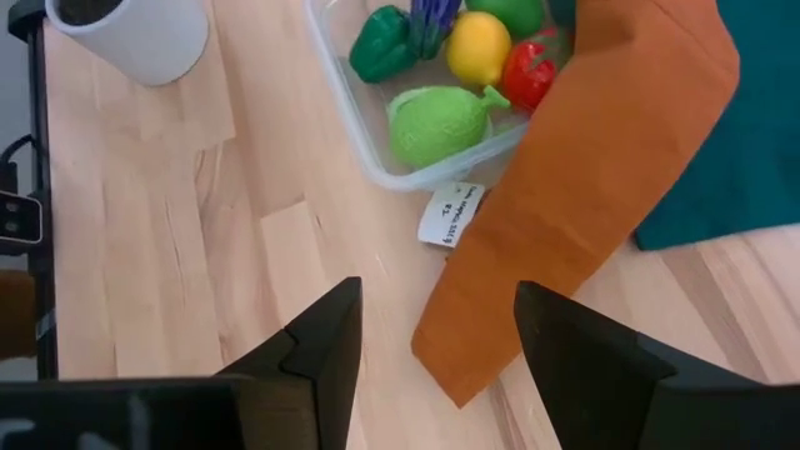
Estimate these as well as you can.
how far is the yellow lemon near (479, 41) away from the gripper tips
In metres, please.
about 0.208 m
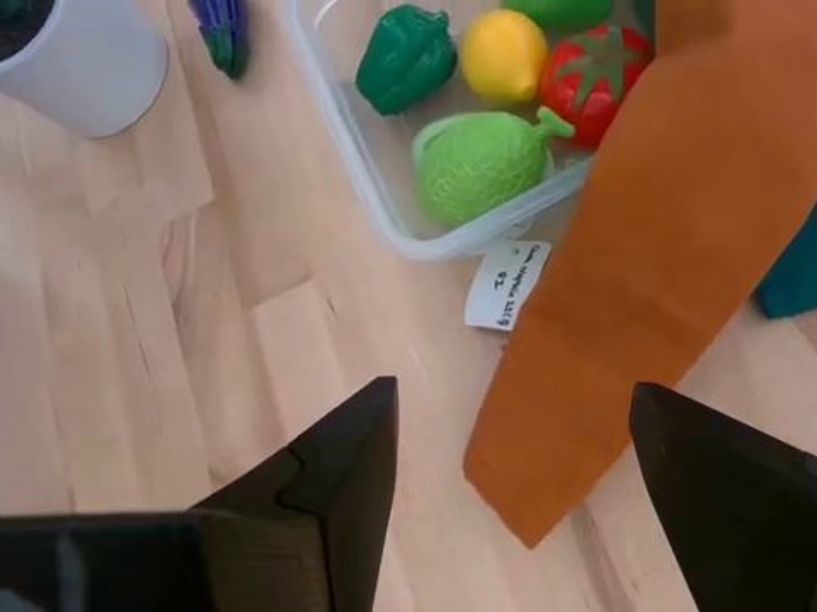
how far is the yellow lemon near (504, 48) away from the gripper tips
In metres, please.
about 0.208 m
